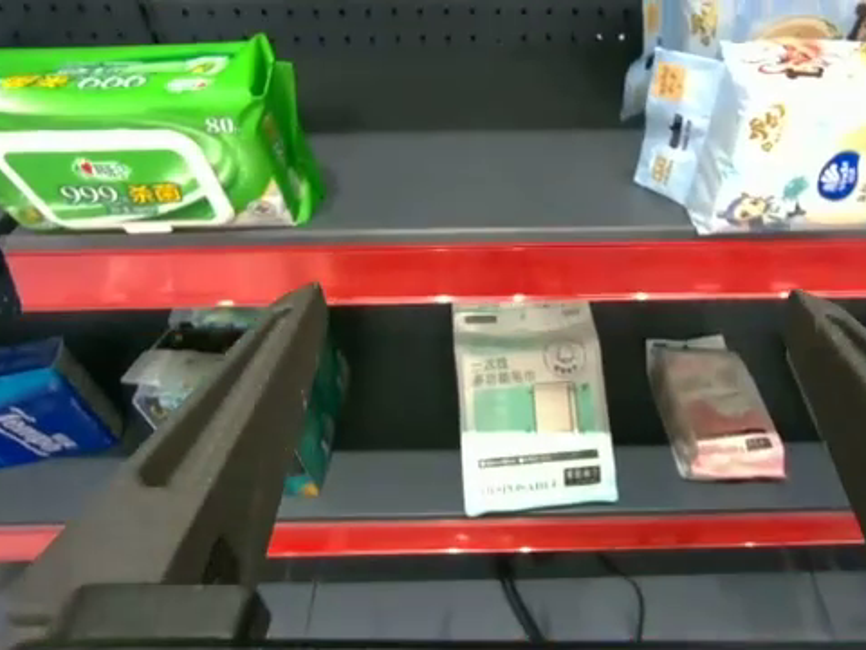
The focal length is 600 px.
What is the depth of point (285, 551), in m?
0.65
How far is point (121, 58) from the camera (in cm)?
33.8
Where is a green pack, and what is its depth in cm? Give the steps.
Location: (118, 134)
Endpoints: (125, 46), (132, 232)
Size in pixels = √((132 − 125)² + (232 − 46)²) = 186 px
Actual size ≈ 10.7 cm
Depth = focal length × actual size ÷ size in pixels = 600 × 10.7 ÷ 186 = 34.5 cm
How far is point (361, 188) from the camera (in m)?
0.42
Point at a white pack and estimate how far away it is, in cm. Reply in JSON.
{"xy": [857, 134], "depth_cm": 34.4}
